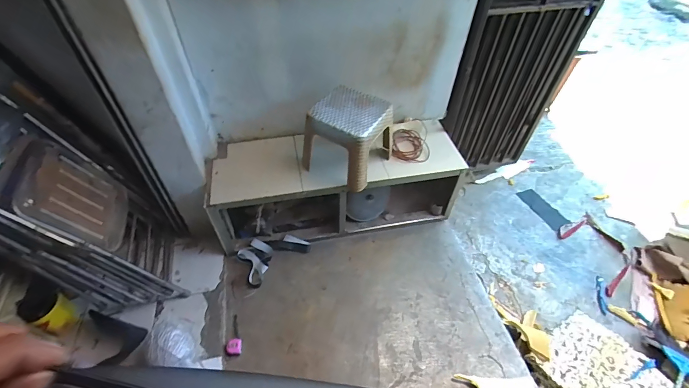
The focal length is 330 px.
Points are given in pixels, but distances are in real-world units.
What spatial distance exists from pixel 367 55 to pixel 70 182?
4.097ft

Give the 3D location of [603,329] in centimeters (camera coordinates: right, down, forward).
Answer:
(114.8, 59.9, 144.9)

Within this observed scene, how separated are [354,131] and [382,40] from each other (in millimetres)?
476

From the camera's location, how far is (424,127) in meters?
1.637

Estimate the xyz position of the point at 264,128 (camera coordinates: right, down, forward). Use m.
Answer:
(-0.403, -0.330, 1.651)

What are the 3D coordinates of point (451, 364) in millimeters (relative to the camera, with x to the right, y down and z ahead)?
(433, 690, 1330)

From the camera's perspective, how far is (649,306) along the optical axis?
159.5 cm

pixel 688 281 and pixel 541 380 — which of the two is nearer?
pixel 541 380

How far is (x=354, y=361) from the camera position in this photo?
4.273ft

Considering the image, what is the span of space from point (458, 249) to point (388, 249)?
13.77 inches

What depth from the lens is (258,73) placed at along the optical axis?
4.840ft

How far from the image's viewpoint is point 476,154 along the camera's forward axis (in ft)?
6.868

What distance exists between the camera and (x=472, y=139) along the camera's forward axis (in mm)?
1970

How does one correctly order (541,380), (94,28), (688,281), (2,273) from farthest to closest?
(688,281), (541,380), (2,273), (94,28)

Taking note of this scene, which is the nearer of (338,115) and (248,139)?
(338,115)

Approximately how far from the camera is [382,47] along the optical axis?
1.439 meters

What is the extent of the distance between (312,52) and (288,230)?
0.854 m

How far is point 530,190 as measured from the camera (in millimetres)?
2143

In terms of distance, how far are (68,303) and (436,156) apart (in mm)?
1661

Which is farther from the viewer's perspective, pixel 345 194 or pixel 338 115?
pixel 345 194

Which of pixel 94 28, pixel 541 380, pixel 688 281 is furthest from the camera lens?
pixel 688 281

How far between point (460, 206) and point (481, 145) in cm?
39.9

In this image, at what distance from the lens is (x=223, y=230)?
1.530 meters
